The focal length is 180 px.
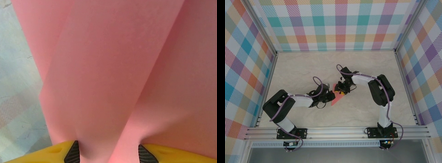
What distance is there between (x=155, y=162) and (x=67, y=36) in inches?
2.34

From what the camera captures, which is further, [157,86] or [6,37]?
[6,37]

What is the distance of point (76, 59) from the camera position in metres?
0.069

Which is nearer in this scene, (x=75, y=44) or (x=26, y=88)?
(x=75, y=44)

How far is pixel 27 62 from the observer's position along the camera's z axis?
103 millimetres

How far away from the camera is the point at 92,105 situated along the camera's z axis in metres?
0.076

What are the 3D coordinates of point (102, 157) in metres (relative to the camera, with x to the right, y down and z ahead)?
(-0.003, 0.039, 0.092)

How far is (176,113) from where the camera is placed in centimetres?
6.7

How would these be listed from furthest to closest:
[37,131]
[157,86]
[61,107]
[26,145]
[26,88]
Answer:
[26,145], [37,131], [26,88], [61,107], [157,86]

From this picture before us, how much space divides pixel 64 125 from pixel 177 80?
0.059 metres

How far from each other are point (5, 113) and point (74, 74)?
4.89 inches

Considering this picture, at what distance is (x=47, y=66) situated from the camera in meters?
0.092

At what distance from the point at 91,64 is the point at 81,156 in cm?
5.7

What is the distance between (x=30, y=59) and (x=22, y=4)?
3.1cm

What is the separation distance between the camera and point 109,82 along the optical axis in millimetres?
68

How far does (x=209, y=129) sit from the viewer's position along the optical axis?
0.064 metres

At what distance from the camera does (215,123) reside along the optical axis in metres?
0.062

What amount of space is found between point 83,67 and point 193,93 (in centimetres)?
4.1

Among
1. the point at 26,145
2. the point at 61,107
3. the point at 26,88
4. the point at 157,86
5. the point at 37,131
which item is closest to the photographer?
the point at 157,86

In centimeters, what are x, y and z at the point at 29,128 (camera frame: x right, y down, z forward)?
(-6.8, 4.0, 15.2)

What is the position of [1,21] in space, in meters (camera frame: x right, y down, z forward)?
(-0.058, -0.032, 0.096)

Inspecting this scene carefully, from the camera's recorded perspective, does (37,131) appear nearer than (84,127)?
No

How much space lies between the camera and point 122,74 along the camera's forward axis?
0.064 meters
